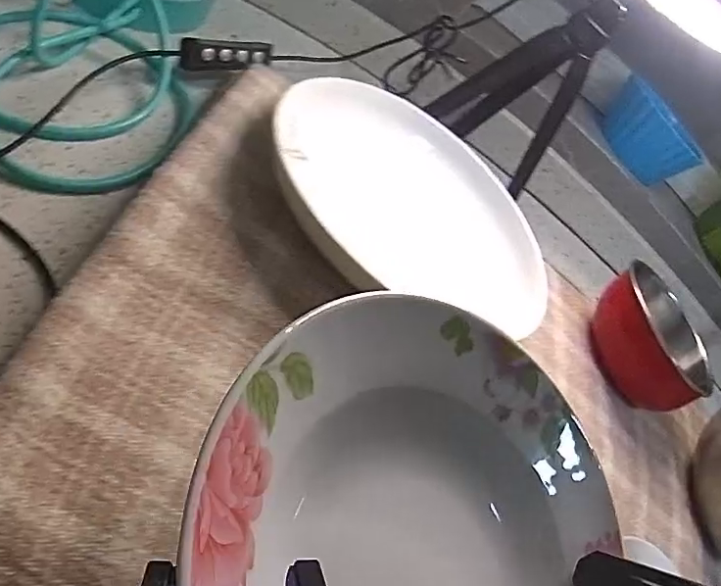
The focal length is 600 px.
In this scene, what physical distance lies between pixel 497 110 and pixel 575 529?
381 millimetres

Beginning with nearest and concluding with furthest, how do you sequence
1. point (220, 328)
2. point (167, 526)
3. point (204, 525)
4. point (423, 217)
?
point (204, 525) < point (167, 526) < point (220, 328) < point (423, 217)

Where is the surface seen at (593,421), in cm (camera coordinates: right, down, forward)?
(15.0, 7.3, 35.7)

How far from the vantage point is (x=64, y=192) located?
0.259 meters

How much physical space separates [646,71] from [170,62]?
0.517 metres

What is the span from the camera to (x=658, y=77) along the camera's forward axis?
59.3 cm

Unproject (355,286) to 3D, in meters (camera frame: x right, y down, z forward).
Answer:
(-0.002, -0.003, 0.286)

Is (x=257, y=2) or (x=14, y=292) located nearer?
(x=14, y=292)

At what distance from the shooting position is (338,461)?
0.159m

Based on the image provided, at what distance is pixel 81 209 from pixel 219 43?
6.01 inches

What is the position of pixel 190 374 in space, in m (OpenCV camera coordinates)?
(-0.062, 0.029, 0.212)

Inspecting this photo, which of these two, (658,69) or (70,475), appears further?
(658,69)

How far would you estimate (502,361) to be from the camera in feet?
0.643

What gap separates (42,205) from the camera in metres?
0.248

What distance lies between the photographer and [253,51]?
0.368 meters

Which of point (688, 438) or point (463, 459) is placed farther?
point (688, 438)

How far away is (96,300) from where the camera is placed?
202 millimetres

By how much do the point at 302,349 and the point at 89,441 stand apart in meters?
0.085

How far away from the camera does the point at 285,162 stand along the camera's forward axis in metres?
0.260

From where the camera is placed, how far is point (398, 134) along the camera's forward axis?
14.39 inches

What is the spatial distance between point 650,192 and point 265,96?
16.75 inches

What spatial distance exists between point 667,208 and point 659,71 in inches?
6.15

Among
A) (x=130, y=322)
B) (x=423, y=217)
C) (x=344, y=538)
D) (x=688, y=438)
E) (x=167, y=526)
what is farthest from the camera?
(x=688, y=438)
